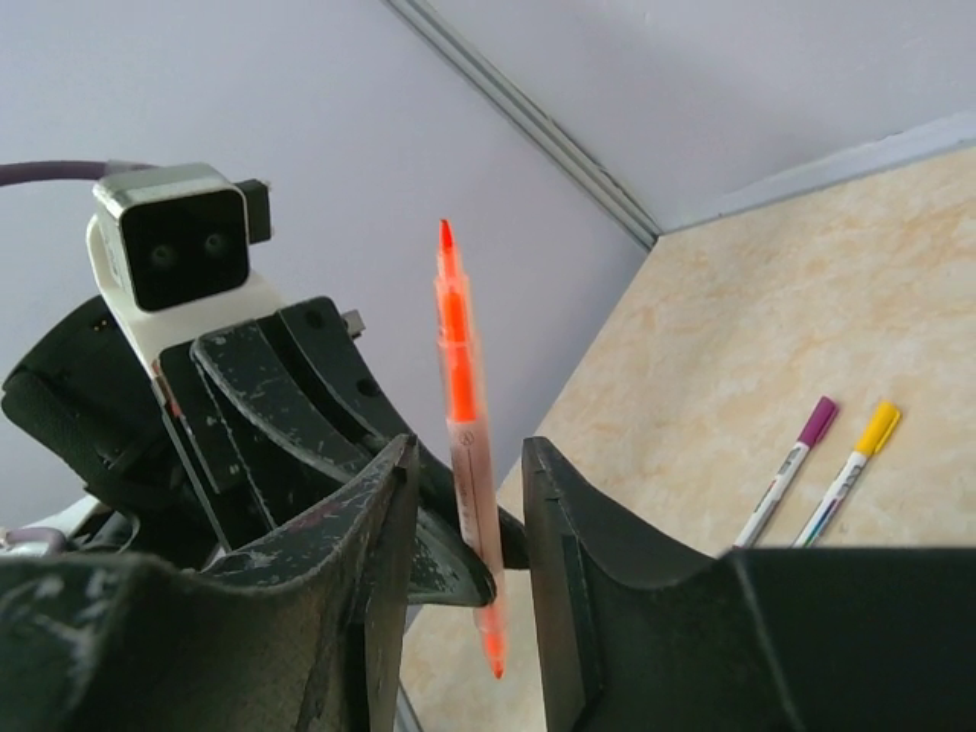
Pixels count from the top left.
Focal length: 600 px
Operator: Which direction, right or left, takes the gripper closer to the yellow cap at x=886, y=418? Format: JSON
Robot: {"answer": "right"}
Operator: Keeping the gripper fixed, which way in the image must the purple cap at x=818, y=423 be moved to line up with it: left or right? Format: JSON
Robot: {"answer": "left"}
